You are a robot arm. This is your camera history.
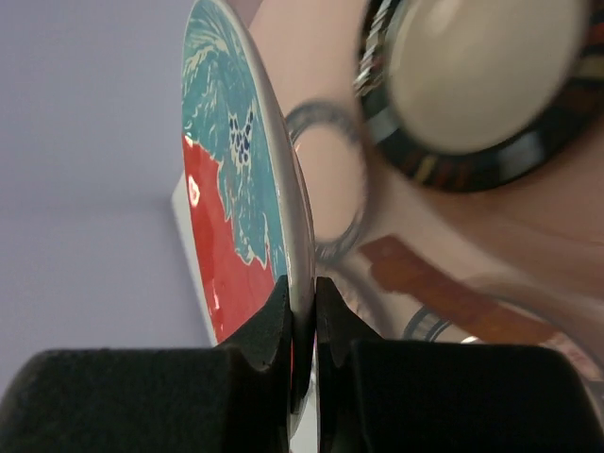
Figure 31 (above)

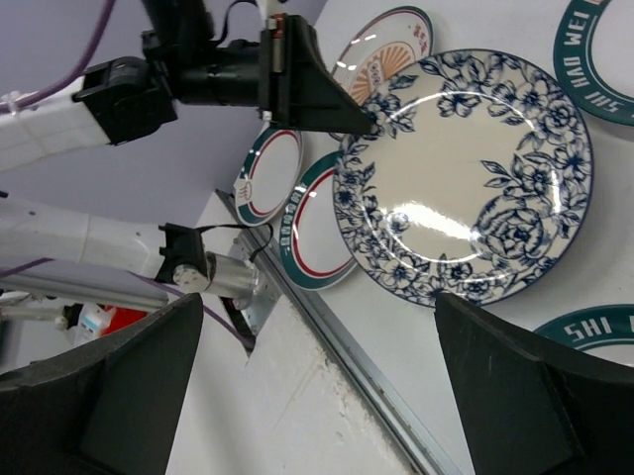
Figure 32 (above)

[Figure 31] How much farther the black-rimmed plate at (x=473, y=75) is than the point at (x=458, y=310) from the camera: 4.0 cm.
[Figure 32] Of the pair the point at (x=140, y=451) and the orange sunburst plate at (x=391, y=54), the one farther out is the orange sunburst plate at (x=391, y=54).
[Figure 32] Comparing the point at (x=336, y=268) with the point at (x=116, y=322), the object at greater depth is the point at (x=116, y=322).
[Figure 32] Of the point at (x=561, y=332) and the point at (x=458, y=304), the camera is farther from the point at (x=561, y=332).
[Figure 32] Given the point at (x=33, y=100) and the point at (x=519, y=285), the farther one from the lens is the point at (x=33, y=100).
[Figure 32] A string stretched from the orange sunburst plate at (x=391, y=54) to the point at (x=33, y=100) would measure 42.8 cm.
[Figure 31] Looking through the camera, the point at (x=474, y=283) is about 32.4 cm away.
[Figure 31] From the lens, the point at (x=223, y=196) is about 23.9 cm away.
